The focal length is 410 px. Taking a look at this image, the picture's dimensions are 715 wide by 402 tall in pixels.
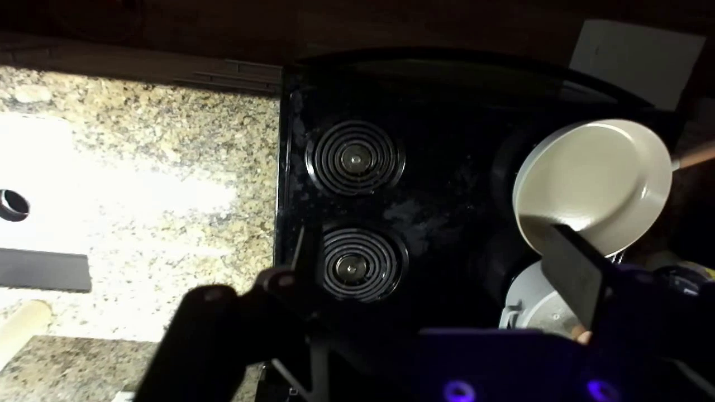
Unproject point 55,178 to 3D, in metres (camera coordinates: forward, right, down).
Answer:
(0.717, -0.534, -0.042)

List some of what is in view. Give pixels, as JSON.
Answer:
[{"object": "pale pan", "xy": [592, 178]}, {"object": "black stove", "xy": [447, 184]}, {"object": "white pot", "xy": [530, 298]}]

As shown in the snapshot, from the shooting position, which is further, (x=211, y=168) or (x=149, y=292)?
(x=149, y=292)

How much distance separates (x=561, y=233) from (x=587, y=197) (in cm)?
50.1

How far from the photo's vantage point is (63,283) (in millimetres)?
878

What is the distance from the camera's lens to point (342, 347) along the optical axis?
0.087 m

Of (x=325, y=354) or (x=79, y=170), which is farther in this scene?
(x=79, y=170)

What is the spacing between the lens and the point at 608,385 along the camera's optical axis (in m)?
0.071

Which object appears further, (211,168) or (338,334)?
(211,168)

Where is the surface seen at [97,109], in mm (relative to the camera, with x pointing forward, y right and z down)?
(671, -430, -153)

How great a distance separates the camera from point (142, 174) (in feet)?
2.356

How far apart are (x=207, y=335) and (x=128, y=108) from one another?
0.700 metres

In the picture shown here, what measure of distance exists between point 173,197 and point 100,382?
48.0 cm

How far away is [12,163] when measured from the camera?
2.298ft

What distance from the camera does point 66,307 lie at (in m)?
0.835

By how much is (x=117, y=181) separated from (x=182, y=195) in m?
0.112

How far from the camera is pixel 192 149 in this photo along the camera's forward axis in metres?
0.703

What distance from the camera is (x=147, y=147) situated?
27.53 inches
